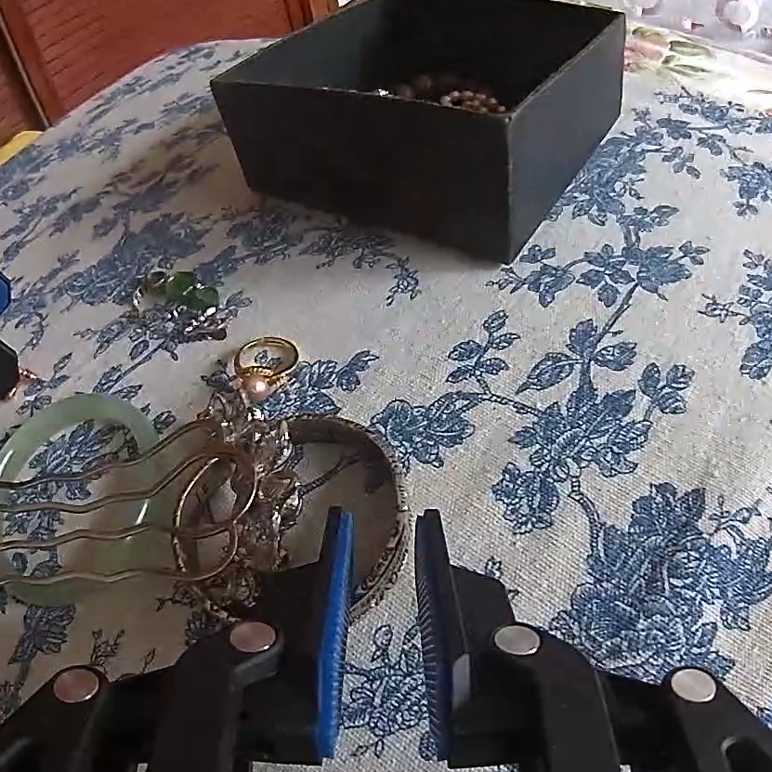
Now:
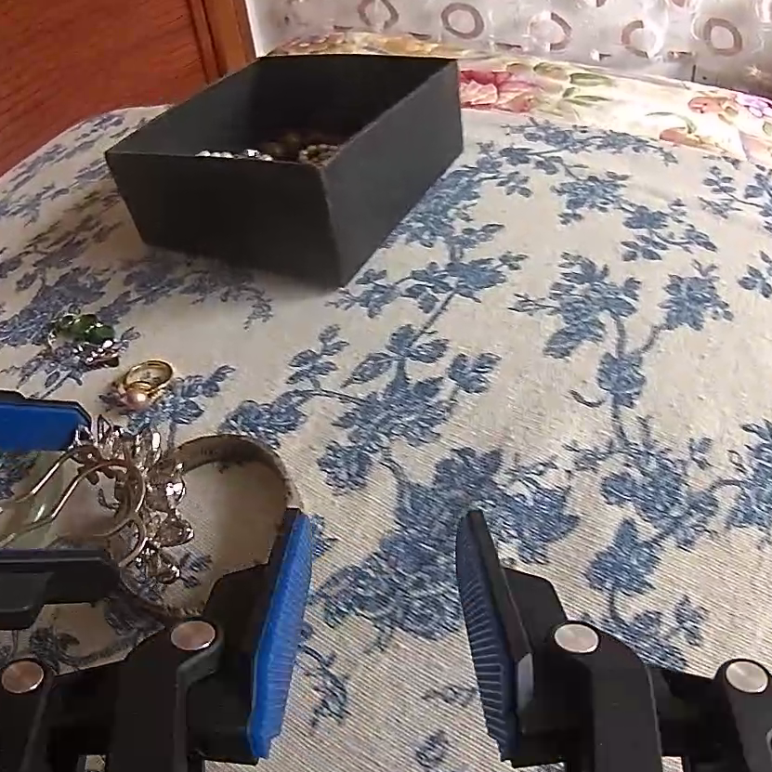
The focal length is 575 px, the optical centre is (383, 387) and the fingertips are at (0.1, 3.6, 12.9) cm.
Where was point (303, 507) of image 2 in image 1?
[474, 544]
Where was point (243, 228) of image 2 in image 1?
[385, 182]
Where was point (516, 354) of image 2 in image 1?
[711, 369]
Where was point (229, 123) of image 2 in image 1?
[356, 57]
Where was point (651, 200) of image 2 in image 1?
out of view
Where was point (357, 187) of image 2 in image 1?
[537, 145]
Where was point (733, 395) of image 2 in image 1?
out of view
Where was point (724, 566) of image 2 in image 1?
out of view
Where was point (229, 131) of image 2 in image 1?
[356, 67]
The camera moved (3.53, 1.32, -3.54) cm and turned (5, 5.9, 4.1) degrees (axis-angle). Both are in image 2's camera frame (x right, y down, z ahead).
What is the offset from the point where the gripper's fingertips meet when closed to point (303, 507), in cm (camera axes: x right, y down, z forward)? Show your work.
Match in image 1: (474, 544)
Lens distortion: small
Corrected for the turn = (474, 544) rotated by (-5, -5.9, -4.1) degrees = (429, 592)
Shift in x = 429 - 303 = 126 px
Pixels from centre = 429 - 383 = 46 px
Depth = (focal length * move right - pixels from centre * move ahead) / shift = (575 * 3.53 - 46 * (-3.54)) / 126 = (2029.75 - (-162.84)) / 126 = 2192.59 / 126 = 17.4 cm
Right of the camera = (x - centre x) * depth / focal length = (303 - 383) * 17.4 / 575 = -2.4 cm
Down from the camera = (y - centre y) * depth / focal length = (507 - 387) * 17.4 / 575 = 3.6 cm
Offset = (right, down, depth) - fingertips = (-2.4, 3.6, 17.4) - (0.1, 3.6, 12.9) = (-2.5, 0.0, 4.5) cm
Between the fingers? no
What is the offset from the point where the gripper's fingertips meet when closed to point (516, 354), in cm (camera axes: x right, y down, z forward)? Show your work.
Match in image 1: (711, 369)
Lens distortion: too large to triangulate
Depth ≈ 19.5 cm
Right of the camera = (x - centre x) * depth / focal length = (516 - 383) * 19.5 / 575 = 4.5 cm
Down from the camera = (y - centre y) * depth / focal length = (354 - 387) * 19.5 / 575 = -1.1 cm
Offset = (right, down, depth) - fingertips = (4.5, -1.1, 19.5) - (0.1, 3.6, 12.9) = (4.4, -4.7, 6.6) cm
Between the fingers? no
